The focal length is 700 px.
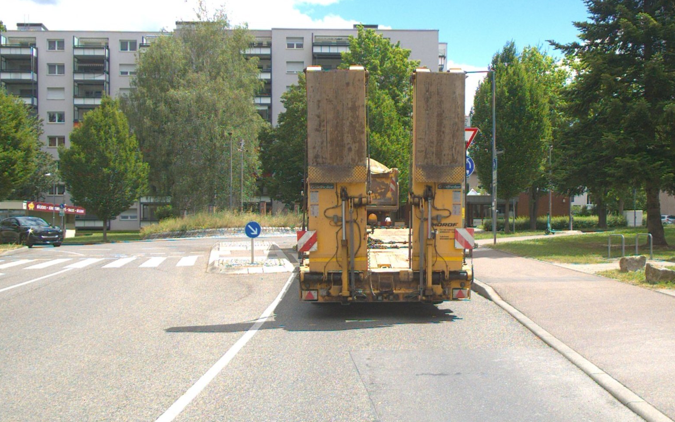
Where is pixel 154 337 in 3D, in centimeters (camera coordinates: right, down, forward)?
(-228, 149, 882)

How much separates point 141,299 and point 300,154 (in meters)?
49.1

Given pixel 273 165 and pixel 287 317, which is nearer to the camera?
pixel 287 317

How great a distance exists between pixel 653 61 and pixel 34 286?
60.2 feet

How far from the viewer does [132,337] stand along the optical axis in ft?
28.9

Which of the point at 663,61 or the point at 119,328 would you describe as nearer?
the point at 119,328

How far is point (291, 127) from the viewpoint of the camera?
60.7 m

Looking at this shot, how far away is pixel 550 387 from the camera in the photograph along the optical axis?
619 cm

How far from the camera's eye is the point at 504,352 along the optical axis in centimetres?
767

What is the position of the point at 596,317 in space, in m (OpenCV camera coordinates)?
(3.66, 1.43, 9.73)

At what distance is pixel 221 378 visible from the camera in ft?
21.6

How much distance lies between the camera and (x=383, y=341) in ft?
27.4

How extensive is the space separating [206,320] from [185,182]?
52209mm

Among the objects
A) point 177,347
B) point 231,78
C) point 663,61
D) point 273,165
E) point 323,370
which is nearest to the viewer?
point 323,370

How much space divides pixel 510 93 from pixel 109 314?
3064 cm

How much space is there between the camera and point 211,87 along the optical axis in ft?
207

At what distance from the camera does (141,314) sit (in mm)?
10813

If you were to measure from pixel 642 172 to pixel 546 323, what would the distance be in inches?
559

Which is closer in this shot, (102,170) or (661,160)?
(661,160)

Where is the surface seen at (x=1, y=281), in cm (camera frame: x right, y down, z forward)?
(-742, 150, 1591)

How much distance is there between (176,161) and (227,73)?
1097 centimetres

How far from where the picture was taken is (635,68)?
2338cm

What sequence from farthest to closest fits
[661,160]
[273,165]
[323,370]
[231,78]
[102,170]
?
[231,78] → [273,165] → [102,170] → [661,160] → [323,370]
